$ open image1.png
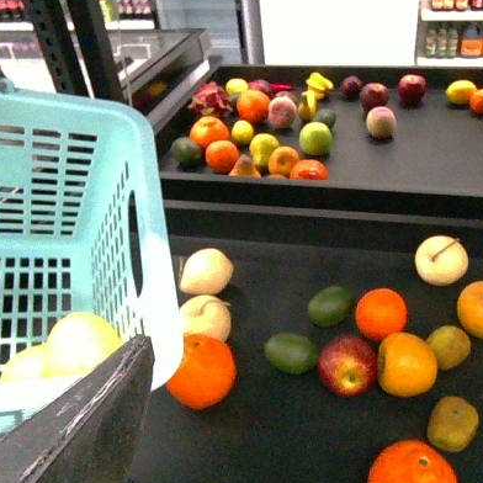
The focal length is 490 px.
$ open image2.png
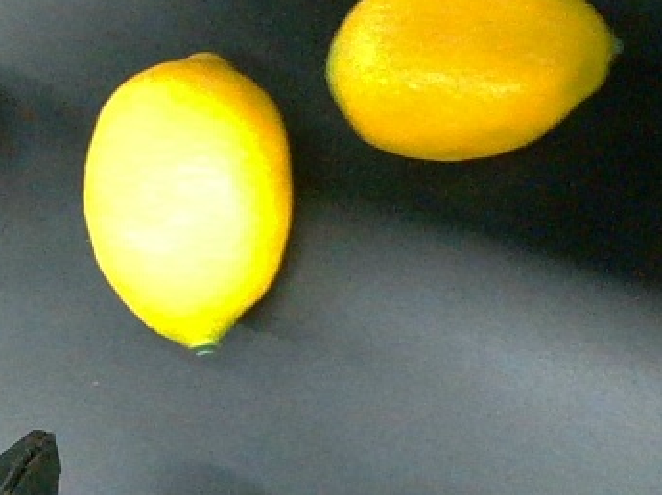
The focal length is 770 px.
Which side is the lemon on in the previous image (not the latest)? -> right
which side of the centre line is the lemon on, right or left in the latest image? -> left
